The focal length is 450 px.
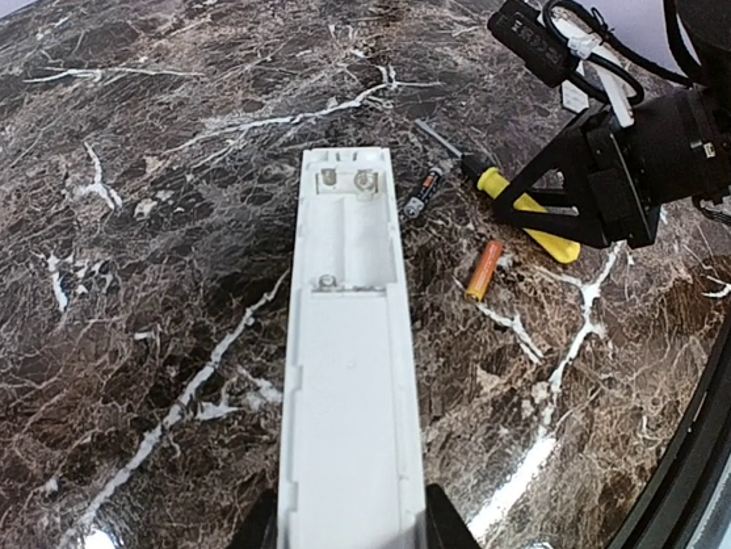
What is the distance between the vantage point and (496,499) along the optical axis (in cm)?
20.6

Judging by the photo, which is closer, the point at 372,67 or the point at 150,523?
the point at 150,523

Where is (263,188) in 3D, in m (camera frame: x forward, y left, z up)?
(0.270, 0.063, 0.053)

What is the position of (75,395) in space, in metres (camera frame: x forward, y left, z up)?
(0.191, 0.147, -0.063)

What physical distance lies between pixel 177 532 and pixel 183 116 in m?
0.26

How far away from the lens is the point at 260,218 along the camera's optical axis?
0.852 ft

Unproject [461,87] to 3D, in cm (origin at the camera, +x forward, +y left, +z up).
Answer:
(35.6, -8.3, 15.9)

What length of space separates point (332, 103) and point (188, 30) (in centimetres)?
16.1

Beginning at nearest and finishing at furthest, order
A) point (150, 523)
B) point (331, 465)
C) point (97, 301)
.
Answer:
1. point (331, 465)
2. point (150, 523)
3. point (97, 301)

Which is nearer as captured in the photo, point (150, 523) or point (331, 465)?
point (331, 465)

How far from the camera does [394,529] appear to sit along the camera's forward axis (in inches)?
3.00

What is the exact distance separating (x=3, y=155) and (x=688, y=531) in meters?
0.54

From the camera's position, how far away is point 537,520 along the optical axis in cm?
20.3

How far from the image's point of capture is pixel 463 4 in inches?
17.32

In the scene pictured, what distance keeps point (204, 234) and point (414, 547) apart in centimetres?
21.5

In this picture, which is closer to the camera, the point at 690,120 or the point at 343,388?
the point at 343,388

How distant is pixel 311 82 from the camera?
1.072 ft

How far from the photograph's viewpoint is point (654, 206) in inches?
8.35

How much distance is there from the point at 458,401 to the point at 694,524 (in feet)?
0.64

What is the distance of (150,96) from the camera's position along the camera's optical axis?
0.29 m

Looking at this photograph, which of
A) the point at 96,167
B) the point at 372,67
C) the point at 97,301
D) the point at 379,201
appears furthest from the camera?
the point at 372,67

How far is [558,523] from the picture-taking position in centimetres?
20.4

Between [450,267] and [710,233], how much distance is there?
28.8 centimetres
